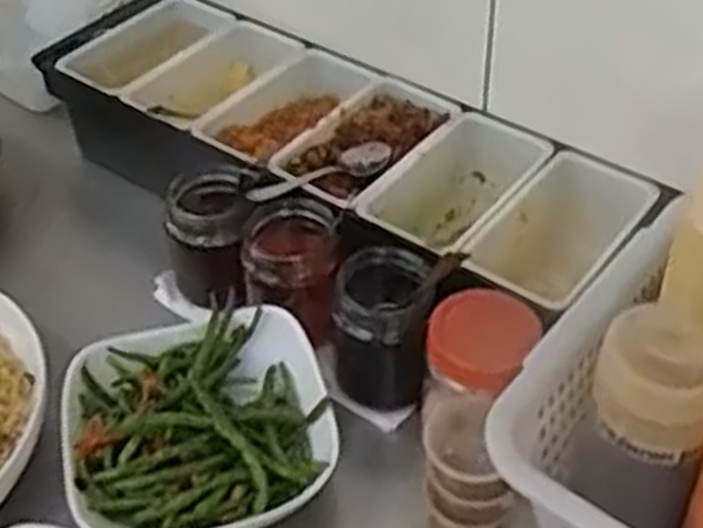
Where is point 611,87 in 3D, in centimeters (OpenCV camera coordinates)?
(18.2, -12.4, 70.3)

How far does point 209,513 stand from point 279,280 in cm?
15.7

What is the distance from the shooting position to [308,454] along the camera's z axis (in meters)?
0.599

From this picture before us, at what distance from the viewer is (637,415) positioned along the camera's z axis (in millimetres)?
471

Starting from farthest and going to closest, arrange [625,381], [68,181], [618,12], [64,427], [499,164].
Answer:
[68,181] > [499,164] > [618,12] > [64,427] > [625,381]

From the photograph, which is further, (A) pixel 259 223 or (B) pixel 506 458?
(A) pixel 259 223

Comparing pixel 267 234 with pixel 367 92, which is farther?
pixel 367 92

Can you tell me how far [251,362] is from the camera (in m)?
0.651

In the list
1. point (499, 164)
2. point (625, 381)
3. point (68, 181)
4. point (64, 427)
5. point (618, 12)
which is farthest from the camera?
point (68, 181)

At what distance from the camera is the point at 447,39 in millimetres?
984

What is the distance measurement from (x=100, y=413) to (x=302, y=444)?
119 millimetres

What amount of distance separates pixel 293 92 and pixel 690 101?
298 millimetres

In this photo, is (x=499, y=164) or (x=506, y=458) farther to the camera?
(x=499, y=164)

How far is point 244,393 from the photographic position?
0.643 m

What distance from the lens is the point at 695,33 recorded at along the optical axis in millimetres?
674

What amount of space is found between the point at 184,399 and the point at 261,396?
6.5cm

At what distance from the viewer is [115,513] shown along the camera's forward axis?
563mm

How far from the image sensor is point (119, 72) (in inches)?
33.04

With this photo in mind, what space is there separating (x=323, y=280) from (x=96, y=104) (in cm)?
31.6

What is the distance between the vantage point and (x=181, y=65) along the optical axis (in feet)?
2.591

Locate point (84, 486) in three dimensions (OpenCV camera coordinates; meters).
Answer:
(-0.146, 0.121, 0.571)

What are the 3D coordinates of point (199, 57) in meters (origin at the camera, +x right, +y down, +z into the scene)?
(-0.121, -0.164, 0.794)

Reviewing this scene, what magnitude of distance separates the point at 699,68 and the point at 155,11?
0.444 m
